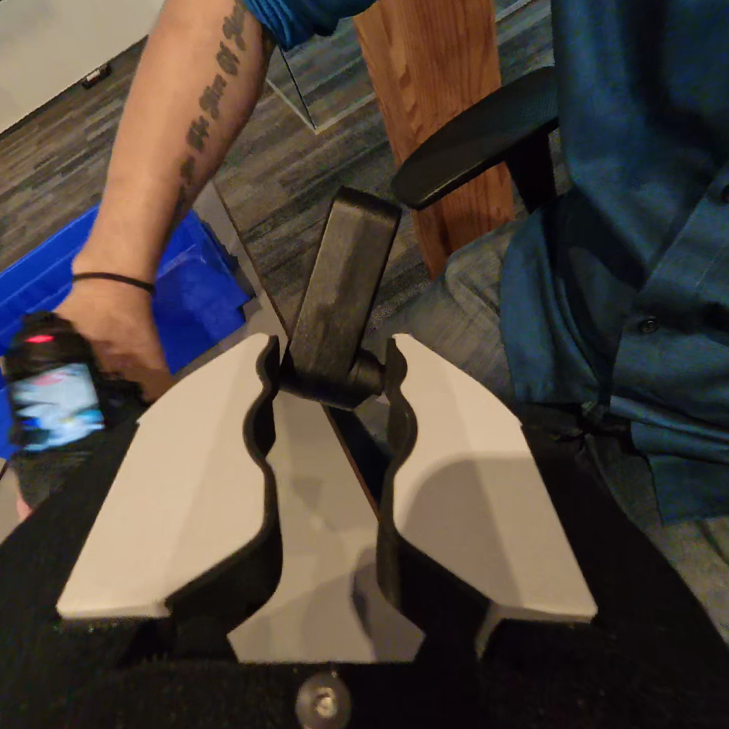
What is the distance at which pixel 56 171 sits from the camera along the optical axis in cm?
327.4

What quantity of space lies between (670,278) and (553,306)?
0.559 feet

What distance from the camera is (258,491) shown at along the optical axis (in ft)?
0.252

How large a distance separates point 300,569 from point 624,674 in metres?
0.298

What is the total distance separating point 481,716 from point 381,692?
0.010 m

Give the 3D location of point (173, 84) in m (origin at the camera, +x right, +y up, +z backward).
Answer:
(-0.149, 0.214, -0.359)

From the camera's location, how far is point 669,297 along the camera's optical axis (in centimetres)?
32.5

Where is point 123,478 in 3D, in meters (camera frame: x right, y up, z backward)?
(-0.041, -0.020, -0.077)

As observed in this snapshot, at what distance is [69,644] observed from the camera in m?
0.054

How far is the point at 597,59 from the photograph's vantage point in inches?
12.17

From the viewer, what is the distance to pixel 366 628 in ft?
0.954

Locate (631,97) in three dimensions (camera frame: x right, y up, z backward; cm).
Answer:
(16.1, 16.3, -30.7)

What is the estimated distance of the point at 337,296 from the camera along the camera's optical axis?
0.421 ft

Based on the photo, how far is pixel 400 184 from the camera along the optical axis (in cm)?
55.2

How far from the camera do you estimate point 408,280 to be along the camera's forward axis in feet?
5.050
